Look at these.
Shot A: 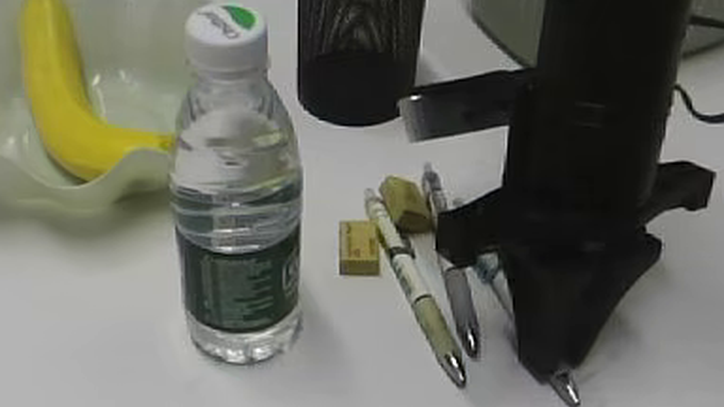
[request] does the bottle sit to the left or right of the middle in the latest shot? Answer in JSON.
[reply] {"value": "left"}
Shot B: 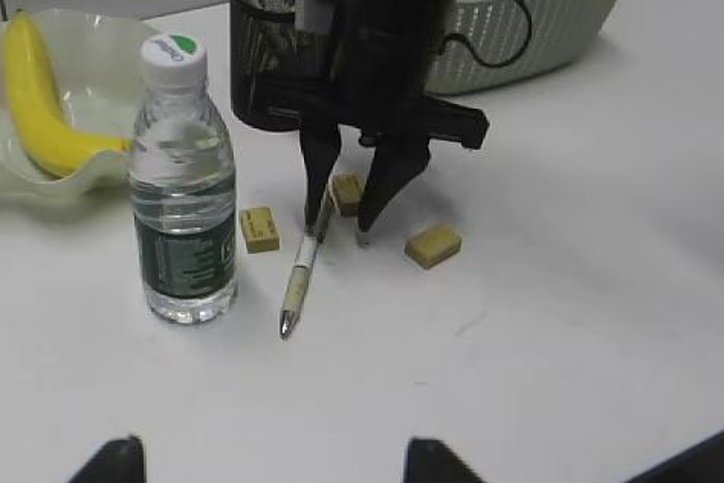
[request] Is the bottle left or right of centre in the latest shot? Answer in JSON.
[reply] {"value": "left"}
